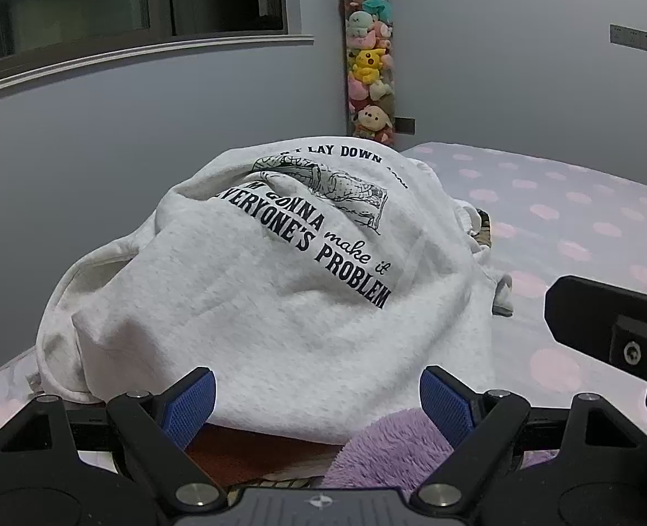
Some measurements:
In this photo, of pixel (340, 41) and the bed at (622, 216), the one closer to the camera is the bed at (622, 216).
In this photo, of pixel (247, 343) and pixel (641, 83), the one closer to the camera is pixel (247, 343).
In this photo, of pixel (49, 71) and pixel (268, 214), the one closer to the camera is pixel (268, 214).
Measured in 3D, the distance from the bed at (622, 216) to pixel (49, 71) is 1.71 m.
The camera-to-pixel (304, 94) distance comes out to 2.07 m.
